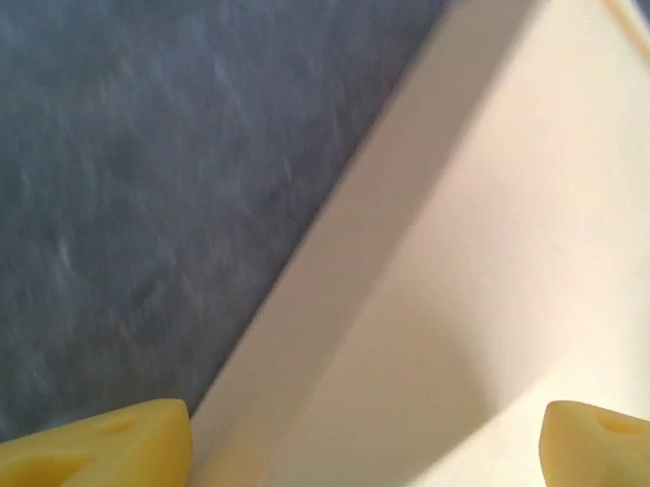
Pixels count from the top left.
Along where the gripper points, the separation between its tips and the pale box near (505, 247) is 19 mm.
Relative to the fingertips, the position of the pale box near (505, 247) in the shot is higher.
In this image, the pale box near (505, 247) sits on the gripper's right.
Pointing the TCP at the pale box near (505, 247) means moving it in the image up.
